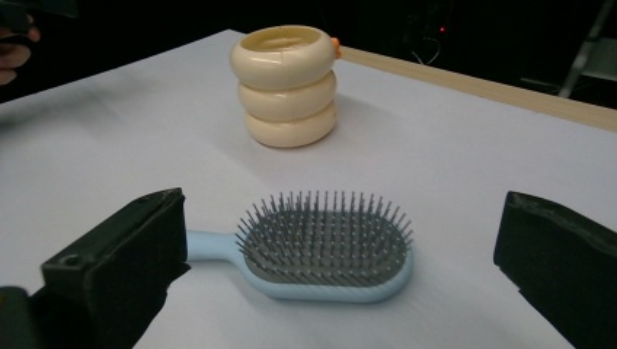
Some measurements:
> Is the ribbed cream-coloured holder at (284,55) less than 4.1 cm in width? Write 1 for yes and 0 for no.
0
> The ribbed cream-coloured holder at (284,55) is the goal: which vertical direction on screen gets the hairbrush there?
Up
